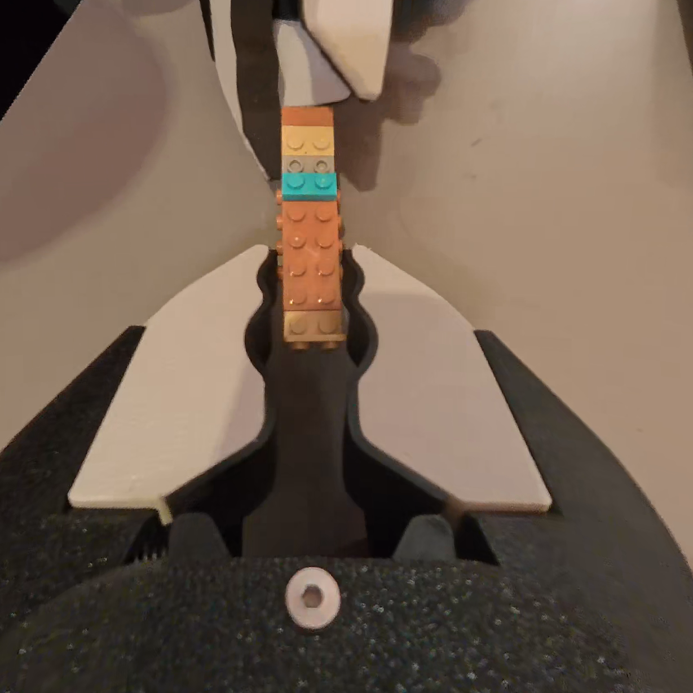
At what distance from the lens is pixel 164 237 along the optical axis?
0.582 ft

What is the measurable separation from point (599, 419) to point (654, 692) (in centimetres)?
11.2

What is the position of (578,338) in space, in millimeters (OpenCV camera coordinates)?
(76, -5, 158)

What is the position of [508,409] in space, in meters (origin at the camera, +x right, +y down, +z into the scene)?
(0.027, 0.010, 0.082)

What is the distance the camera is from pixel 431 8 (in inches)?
7.71

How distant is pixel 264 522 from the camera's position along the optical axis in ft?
0.496

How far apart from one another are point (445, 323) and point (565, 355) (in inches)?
3.03

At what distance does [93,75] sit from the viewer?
201mm

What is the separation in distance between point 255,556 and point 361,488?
87 millimetres

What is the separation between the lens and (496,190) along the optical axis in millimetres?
172

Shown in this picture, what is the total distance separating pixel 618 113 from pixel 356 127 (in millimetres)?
103

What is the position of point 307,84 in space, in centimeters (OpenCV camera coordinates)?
(-1.5, -10.0, 16.0)

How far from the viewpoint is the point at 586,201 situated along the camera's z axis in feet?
0.555

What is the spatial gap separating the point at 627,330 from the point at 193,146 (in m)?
0.183

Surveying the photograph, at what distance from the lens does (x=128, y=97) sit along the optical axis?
0.643 feet

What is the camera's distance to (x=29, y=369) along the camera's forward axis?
16.8 cm

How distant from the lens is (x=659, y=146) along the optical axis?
0.172 meters
